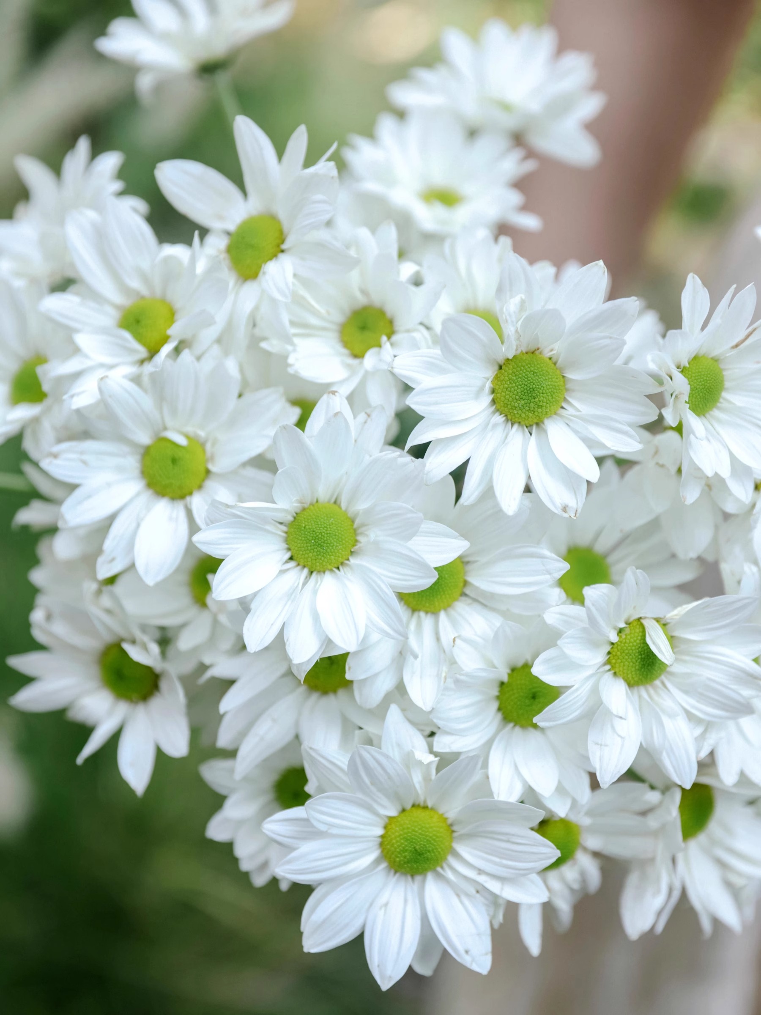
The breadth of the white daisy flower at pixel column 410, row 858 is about 6.1 centimeters.
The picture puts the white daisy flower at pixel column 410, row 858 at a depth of 28.5 centimeters.
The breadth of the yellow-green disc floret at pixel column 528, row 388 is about 1.5 centimeters.
